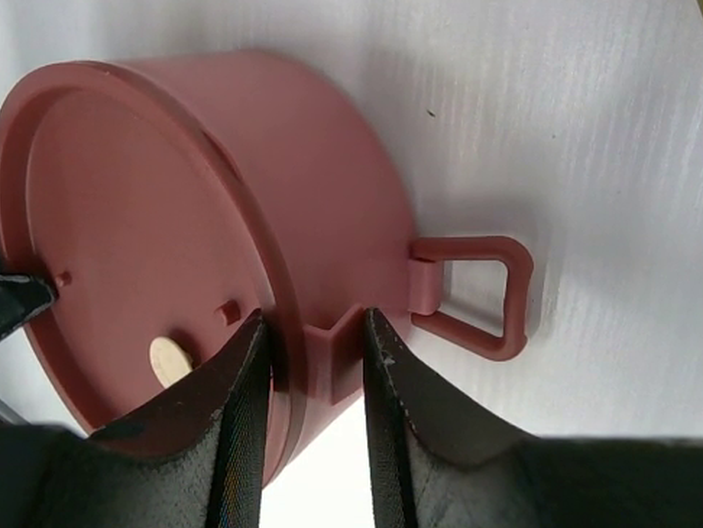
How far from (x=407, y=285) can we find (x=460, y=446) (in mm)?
110

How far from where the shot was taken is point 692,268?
0.475ft

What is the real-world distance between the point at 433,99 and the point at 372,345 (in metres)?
0.08

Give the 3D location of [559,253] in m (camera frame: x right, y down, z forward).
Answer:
(0.059, -0.003, 0.163)

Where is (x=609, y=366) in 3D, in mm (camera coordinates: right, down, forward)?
(74, 29, 165)

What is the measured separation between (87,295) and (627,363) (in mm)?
182

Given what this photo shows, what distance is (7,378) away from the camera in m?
0.45

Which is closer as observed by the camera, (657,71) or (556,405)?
(657,71)

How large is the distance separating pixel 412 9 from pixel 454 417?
0.12 meters

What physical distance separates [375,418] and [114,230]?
0.12m

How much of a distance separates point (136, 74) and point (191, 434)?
0.11m

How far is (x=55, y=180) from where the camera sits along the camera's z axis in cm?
19.4

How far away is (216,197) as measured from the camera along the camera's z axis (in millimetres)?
135

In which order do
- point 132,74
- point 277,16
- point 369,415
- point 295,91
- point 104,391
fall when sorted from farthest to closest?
point 104,391 > point 277,16 > point 295,91 > point 132,74 > point 369,415

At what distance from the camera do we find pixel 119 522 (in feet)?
0.14

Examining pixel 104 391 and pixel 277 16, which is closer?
pixel 277 16

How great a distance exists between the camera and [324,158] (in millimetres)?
156

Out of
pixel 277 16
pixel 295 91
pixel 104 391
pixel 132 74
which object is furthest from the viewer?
pixel 104 391

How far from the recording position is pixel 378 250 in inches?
6.42

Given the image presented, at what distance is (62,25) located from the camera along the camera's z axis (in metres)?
0.26

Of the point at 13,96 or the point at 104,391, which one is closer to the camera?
the point at 13,96

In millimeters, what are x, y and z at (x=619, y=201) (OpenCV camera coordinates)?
(70, -16, 149)

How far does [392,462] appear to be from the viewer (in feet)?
0.27
